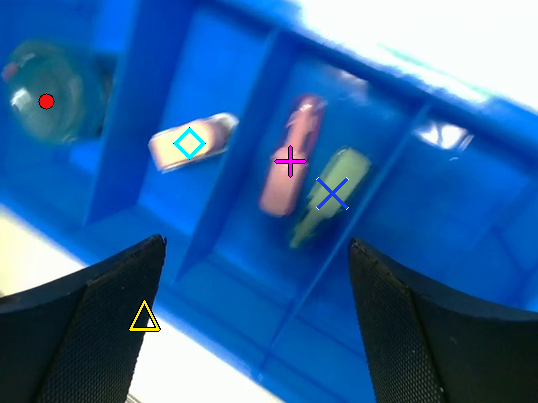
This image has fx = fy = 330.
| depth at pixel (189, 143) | 21.7 centimeters |
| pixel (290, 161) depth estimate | 22.3 centimeters |
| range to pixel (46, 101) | 20.0 centimeters |
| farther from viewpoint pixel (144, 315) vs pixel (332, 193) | Pixel (332, 193) |
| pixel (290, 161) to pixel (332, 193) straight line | 3.6 centimeters |
